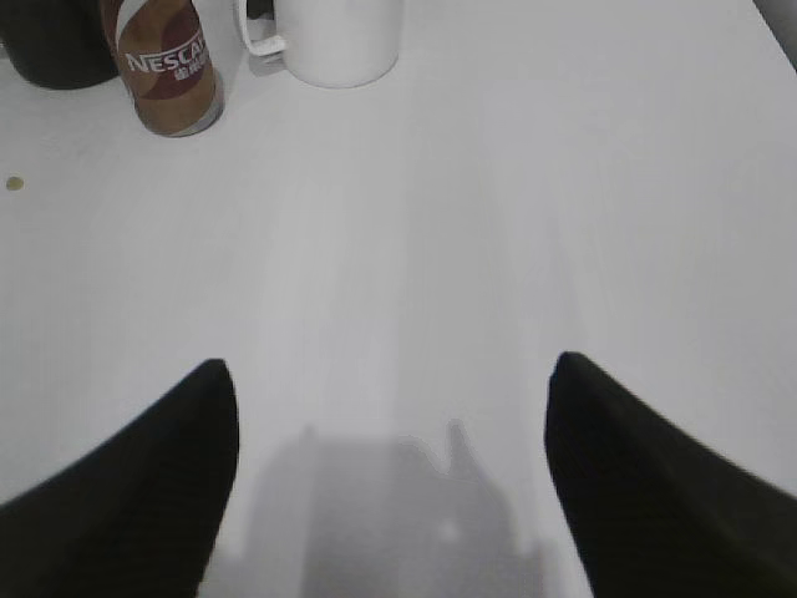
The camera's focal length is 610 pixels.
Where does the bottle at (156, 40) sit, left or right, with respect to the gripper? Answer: From what I can see, left.
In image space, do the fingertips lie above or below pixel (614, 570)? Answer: In the frame, the fingertips are above pixel (614, 570).
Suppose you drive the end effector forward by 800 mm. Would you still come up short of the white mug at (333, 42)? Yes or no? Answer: no
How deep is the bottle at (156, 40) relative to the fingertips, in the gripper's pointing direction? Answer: 10.8 in from the fingertips.
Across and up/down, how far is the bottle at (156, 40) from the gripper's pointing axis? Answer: In the gripper frame, pointing the fingers straight at the bottle at (156, 40) calls for a shift of 5.1 in to the left and 2.0 in up.
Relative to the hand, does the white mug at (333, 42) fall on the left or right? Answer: That's left.
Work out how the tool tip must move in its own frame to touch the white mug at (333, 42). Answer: The gripper should go 1.4 in to the left, 1.8 in up and 13.2 in forward.
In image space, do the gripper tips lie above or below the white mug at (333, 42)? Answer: The gripper tips appear below the white mug at (333, 42) in the image.
